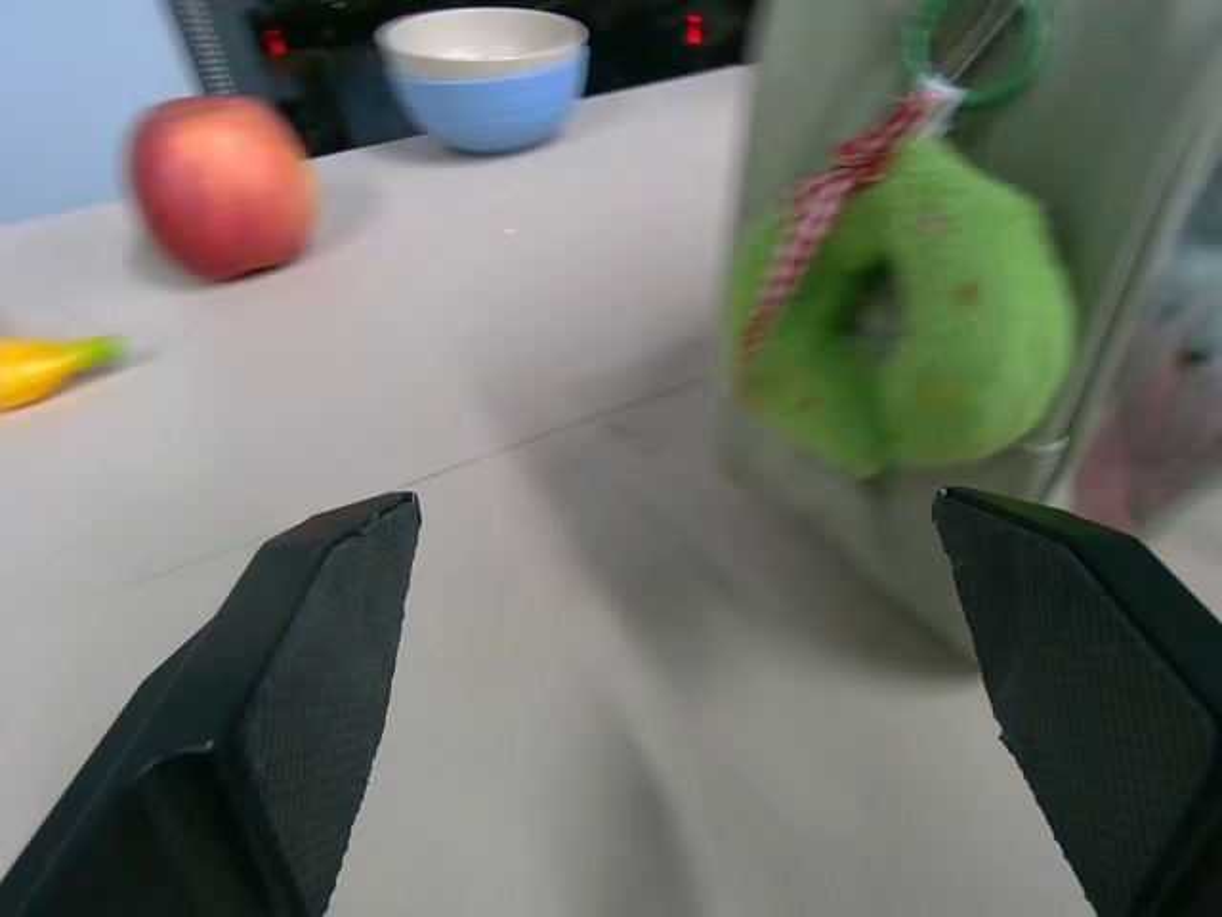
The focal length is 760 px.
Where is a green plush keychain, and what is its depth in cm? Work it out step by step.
Pixel: (974, 373)
Edge pixels: (858, 137), (932, 465)
Size in pixels = √((932 - 858)² + (465 - 137)²) = 336 px
Physical size ≈ 5.8 cm
Distance = focal length × physical size / size in pixels = 760 × 5.8 / 336 = 13.1 cm
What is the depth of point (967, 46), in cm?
12.8
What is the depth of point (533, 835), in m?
0.163
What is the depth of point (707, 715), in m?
0.183
